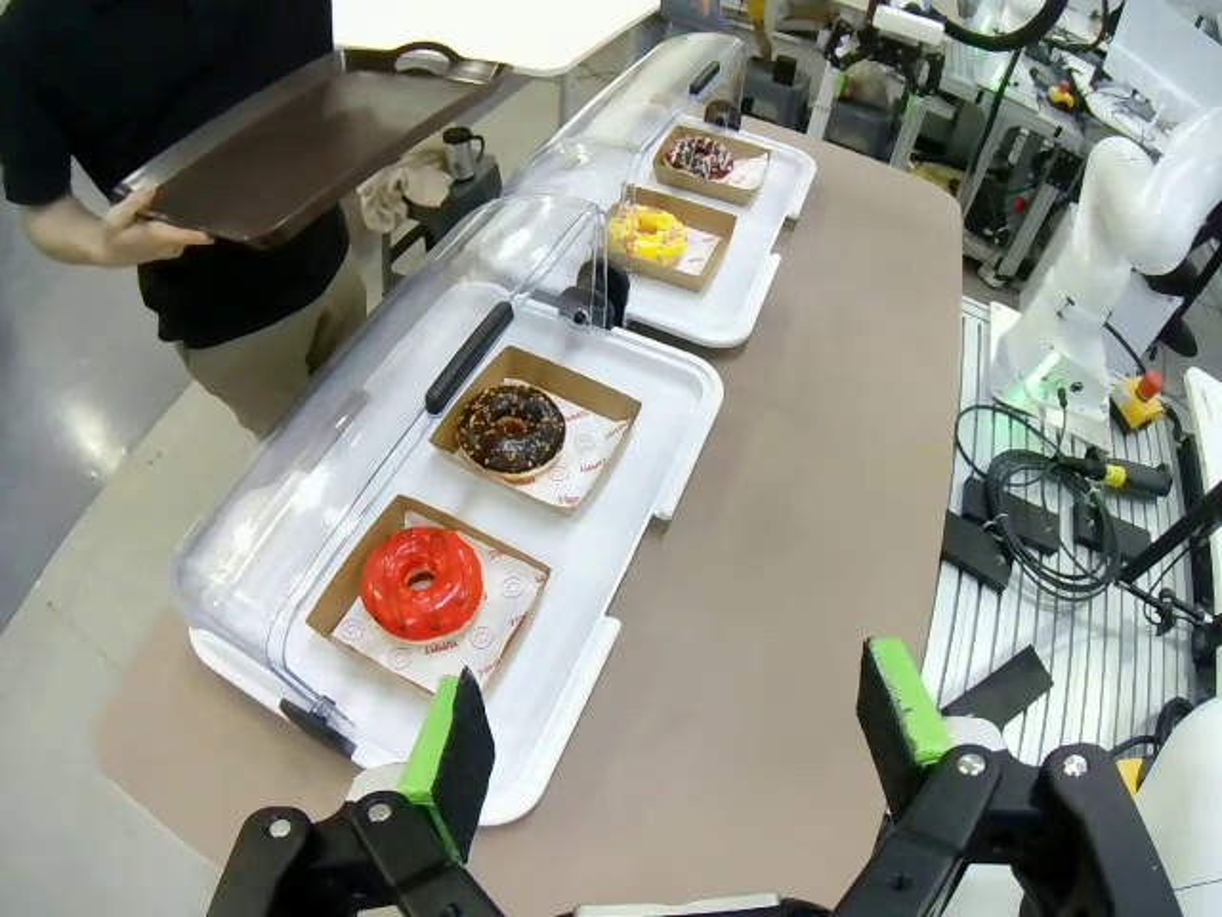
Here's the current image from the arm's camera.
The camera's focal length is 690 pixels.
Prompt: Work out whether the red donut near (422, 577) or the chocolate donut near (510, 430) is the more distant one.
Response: chocolate donut

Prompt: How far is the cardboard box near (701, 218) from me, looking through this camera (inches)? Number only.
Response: 31.5

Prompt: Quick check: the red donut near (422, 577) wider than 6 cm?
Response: Yep.

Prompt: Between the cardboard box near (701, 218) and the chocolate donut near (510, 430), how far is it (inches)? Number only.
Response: 15.7

